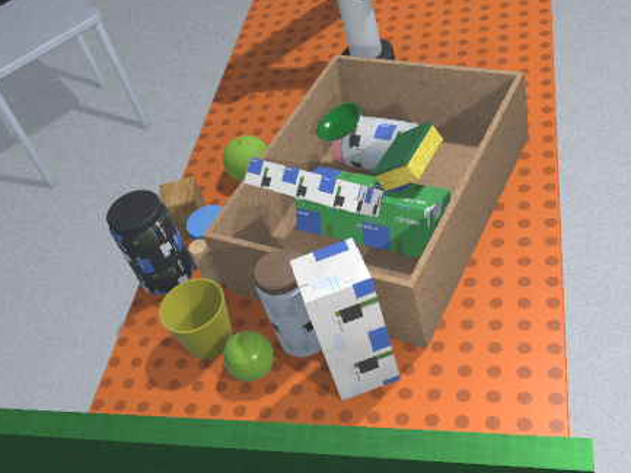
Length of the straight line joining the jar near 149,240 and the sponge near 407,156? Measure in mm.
363
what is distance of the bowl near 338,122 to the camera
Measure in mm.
1214
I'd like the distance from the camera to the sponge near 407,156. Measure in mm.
1046
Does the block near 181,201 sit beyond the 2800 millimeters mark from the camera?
Nope.
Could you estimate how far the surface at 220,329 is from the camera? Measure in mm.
1038
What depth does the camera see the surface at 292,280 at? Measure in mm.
939
